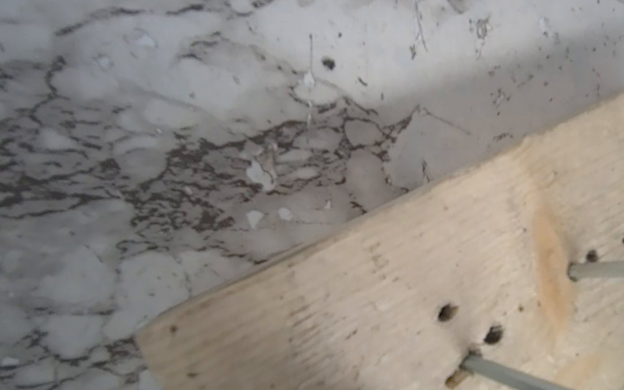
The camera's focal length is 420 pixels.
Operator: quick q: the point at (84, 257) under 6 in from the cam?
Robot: yes
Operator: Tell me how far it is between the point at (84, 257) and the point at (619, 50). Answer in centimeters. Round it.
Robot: approximately 21 cm
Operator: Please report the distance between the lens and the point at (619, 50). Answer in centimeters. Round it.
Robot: approximately 17 cm
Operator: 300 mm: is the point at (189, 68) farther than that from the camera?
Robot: no
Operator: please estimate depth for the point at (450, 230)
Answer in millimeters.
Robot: approximately 94 mm
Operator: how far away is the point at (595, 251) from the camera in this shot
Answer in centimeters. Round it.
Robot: approximately 10 cm
